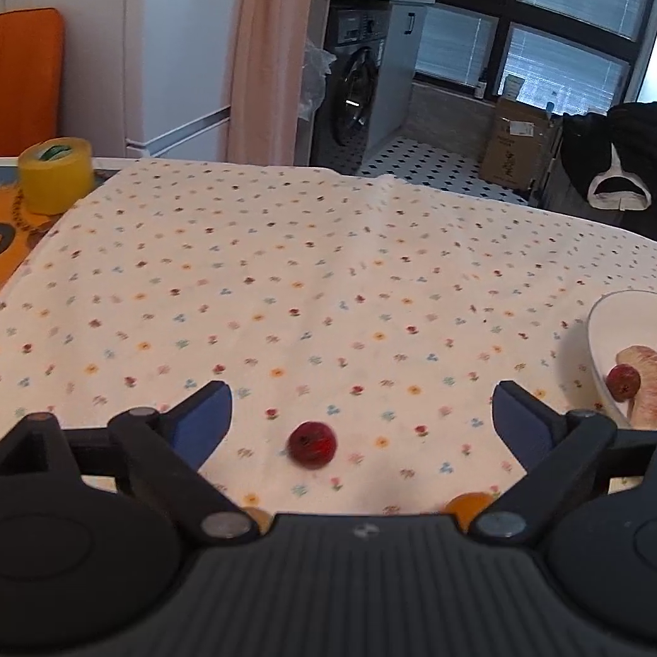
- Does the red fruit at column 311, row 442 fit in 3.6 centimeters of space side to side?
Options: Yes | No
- Yes
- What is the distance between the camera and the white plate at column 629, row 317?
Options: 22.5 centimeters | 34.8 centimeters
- 34.8 centimeters
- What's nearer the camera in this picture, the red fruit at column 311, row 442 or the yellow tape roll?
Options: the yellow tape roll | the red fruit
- the red fruit
